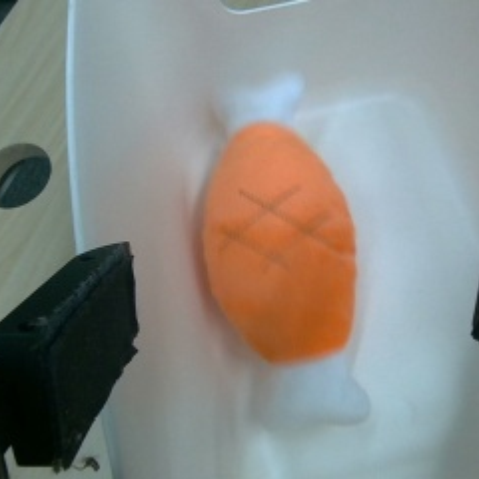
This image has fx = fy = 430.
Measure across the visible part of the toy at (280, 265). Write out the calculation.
True size: about 20.0 cm
Endpoints: (266, 86), (293, 424)
Apparent size = sqrt((293 - 266)^2 + (424 - 86)^2) = 339 px
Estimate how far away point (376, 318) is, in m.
0.243
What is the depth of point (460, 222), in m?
0.256
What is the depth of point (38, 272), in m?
0.267
